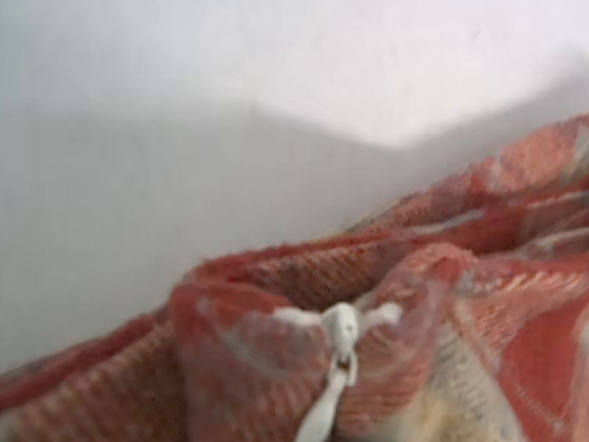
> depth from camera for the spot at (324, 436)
Seen from the camera, the spot at (324, 436) lies at a depth of 3.0 inches.
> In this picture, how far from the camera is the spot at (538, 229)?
The spot at (538, 229) lies at roughly 5.0 inches from the camera.
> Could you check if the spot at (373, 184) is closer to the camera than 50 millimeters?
nope
